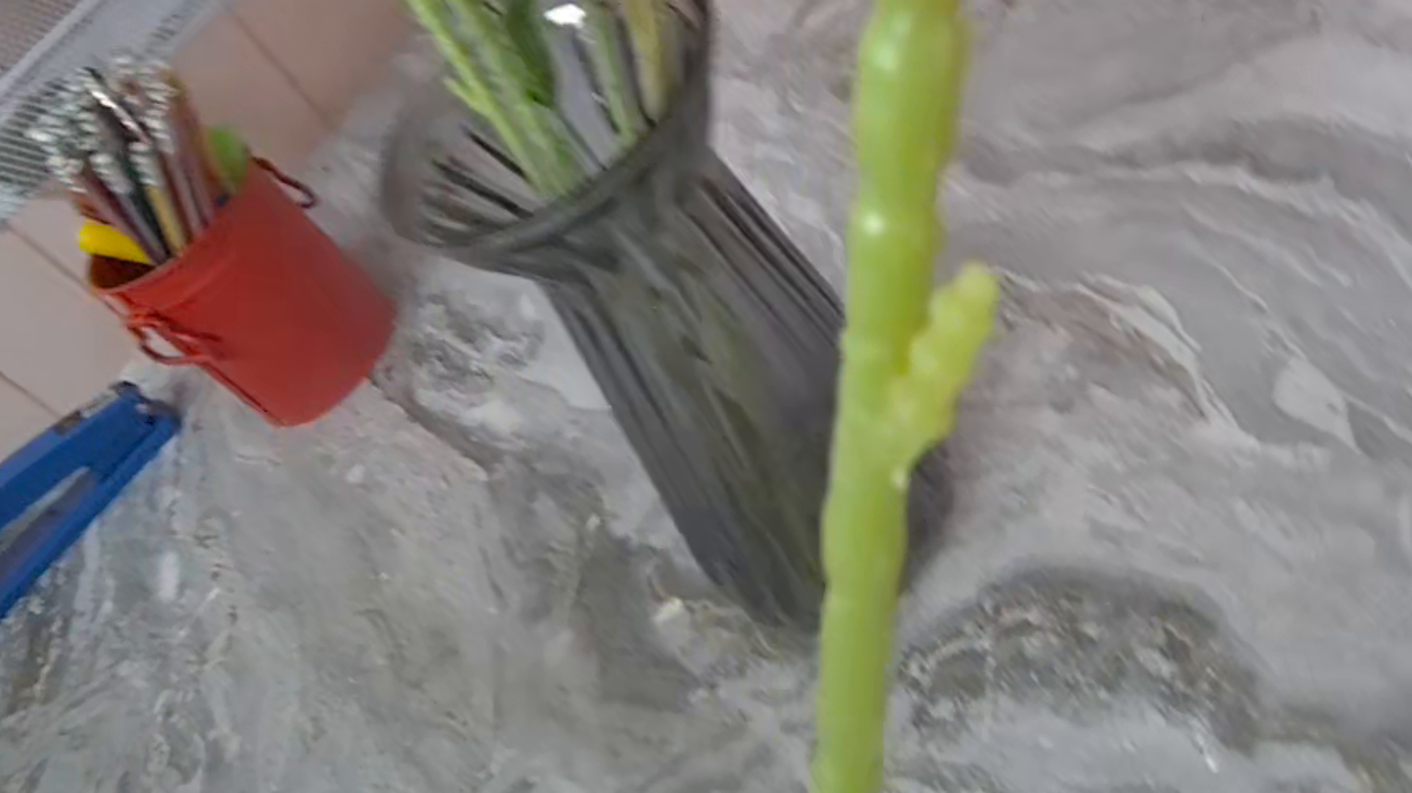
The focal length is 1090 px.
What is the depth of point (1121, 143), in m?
0.497
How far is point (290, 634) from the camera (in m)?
0.512
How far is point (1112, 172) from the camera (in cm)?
48.8
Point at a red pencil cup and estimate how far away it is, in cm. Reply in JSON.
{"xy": [255, 302], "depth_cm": 55.4}
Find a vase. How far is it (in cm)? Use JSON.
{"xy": [699, 308], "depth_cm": 32.0}
